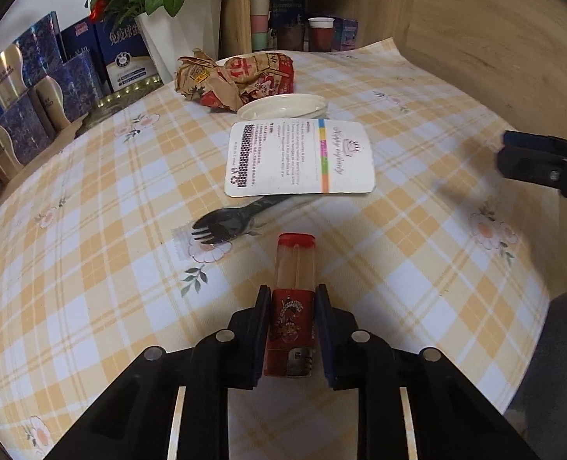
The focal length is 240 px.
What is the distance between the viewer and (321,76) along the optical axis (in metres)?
0.33

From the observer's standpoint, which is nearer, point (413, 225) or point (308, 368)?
point (308, 368)

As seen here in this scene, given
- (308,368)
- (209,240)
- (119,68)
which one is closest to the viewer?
(308,368)

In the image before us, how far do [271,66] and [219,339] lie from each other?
284 millimetres

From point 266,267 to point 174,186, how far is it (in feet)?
0.35

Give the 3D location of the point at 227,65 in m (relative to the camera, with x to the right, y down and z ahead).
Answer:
(-0.067, -0.191, 0.226)

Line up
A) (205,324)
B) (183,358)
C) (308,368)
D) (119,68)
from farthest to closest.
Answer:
(119,68) → (205,324) → (308,368) → (183,358)

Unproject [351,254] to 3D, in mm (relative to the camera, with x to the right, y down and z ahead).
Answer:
(43, 16, 147)

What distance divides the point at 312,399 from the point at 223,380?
0.06 metres

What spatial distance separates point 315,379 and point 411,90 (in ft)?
1.46

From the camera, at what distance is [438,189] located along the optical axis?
0.18m

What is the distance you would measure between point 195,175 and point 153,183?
41 mm

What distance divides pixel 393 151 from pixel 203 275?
0.667 feet

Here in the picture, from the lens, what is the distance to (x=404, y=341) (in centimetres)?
11.4

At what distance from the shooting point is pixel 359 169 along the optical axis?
0.16 meters

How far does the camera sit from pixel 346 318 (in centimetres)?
9.1

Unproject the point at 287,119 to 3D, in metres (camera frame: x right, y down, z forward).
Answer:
(0.003, -0.090, 0.180)

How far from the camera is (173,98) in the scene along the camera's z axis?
0.967 ft

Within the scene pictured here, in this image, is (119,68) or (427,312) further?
(119,68)

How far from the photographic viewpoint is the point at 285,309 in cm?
11.3

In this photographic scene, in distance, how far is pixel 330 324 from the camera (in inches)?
3.44

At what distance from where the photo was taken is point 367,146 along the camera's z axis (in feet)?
0.53

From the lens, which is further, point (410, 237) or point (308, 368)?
point (410, 237)
